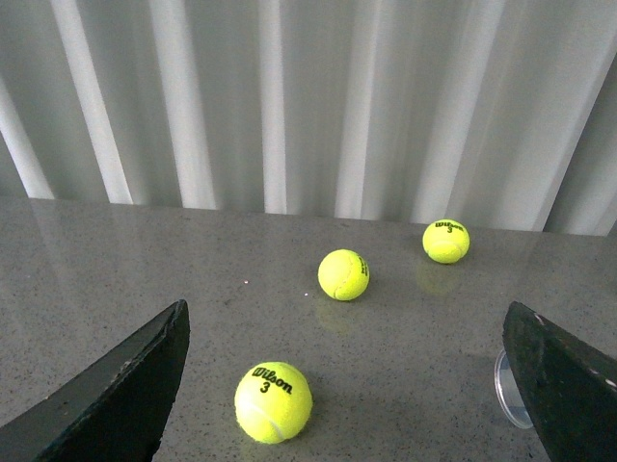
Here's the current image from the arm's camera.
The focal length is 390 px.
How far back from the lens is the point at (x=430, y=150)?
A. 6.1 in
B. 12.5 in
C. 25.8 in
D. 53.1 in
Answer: C. 25.8 in
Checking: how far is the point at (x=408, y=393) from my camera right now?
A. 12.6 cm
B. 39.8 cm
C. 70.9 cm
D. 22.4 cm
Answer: B. 39.8 cm
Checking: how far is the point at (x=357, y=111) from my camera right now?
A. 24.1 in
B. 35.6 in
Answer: A. 24.1 in
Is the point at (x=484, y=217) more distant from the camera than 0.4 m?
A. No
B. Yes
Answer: B. Yes
